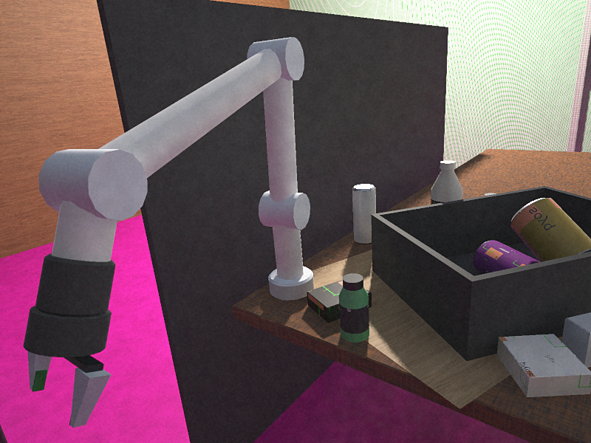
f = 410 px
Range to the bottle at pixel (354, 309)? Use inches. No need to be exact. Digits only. 23
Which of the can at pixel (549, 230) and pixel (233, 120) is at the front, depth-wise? can at pixel (549, 230)
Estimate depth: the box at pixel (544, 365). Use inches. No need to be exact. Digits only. 19
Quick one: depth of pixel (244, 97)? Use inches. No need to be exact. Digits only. 22
